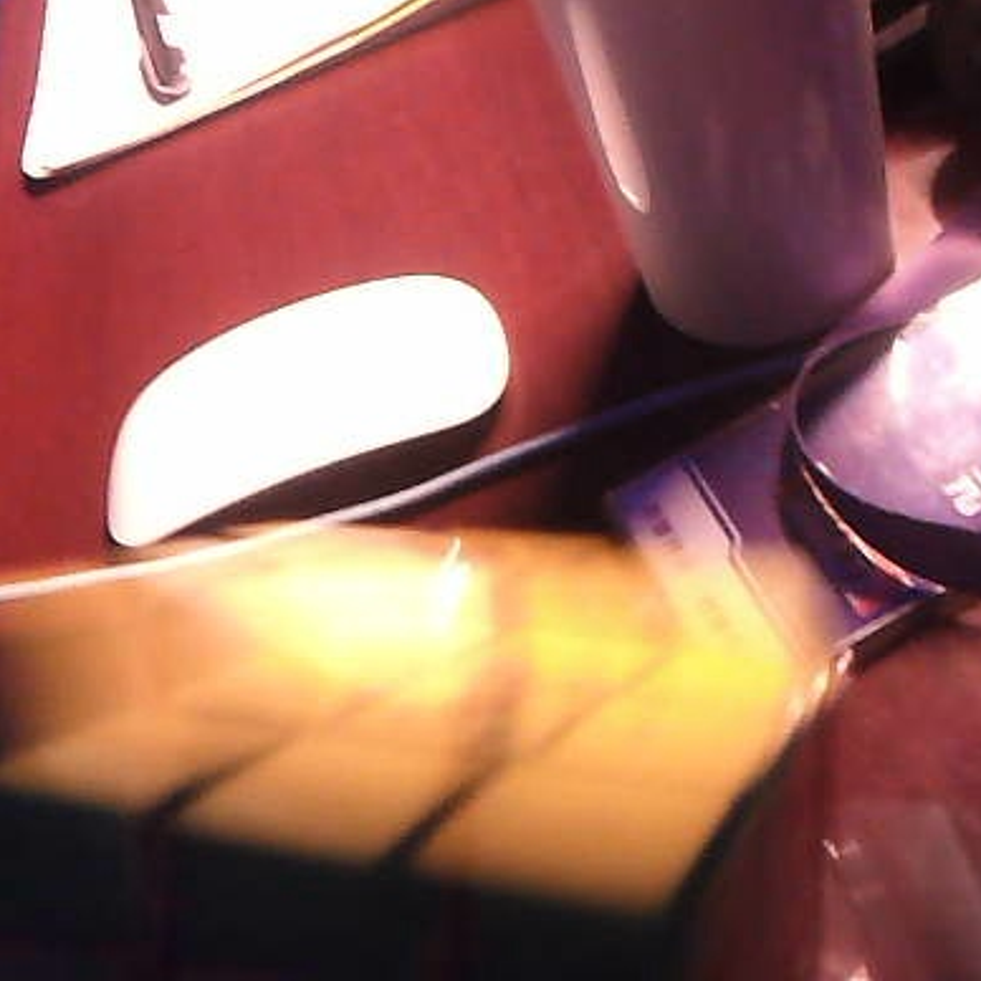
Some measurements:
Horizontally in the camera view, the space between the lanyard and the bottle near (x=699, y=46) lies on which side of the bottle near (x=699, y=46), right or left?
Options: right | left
right
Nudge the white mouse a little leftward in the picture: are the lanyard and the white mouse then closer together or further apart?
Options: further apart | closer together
further apart
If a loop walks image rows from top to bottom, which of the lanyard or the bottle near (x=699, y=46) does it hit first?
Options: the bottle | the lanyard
the bottle
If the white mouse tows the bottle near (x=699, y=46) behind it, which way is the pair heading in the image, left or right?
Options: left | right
left
